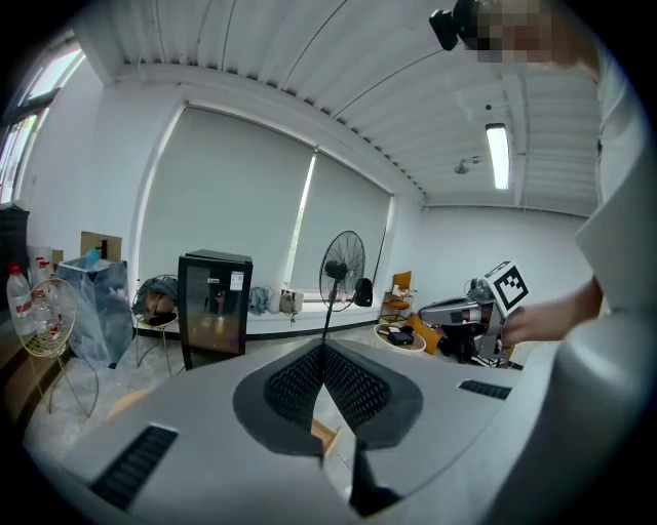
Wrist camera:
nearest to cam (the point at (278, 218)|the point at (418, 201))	The point at (278, 218).
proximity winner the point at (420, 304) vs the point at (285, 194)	The point at (285, 194).
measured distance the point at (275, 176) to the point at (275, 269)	1.10 meters.
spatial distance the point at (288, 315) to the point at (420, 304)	2.72 meters.
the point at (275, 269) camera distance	1.85 meters.
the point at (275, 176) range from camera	1.61 meters.
